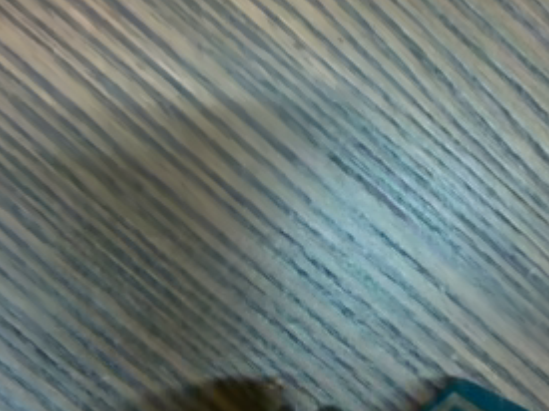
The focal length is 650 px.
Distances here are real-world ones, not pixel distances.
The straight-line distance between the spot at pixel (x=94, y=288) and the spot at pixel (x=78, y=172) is 2.0 centimetres.
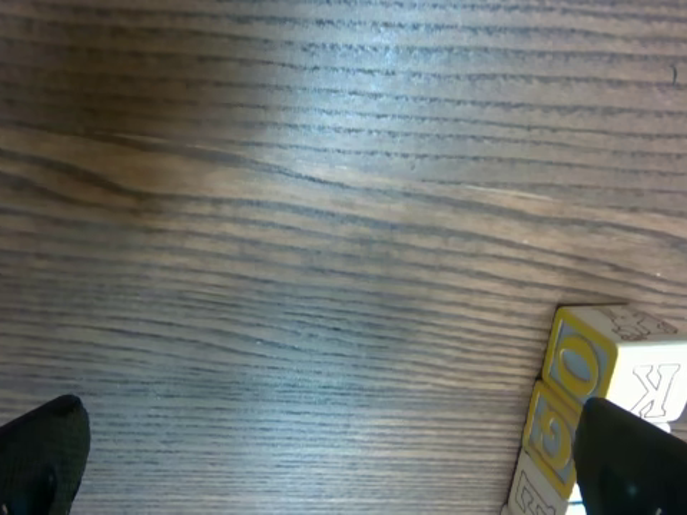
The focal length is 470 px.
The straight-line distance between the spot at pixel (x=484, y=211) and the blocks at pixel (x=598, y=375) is 6.1 centimetres.
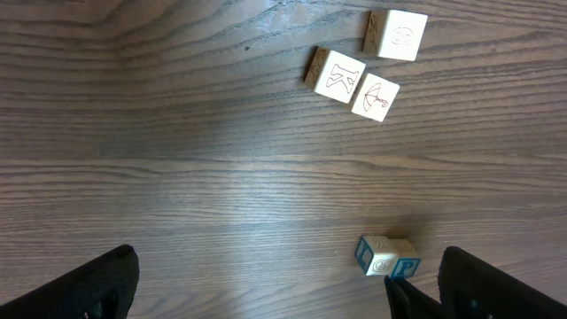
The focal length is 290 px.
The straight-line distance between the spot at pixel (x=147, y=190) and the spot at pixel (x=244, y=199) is 8.3 centimetres.
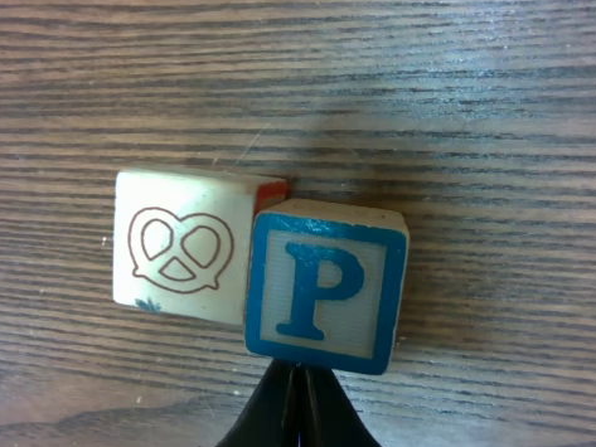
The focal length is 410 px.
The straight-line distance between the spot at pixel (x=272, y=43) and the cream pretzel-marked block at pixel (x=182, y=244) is 5.7 centimetres.
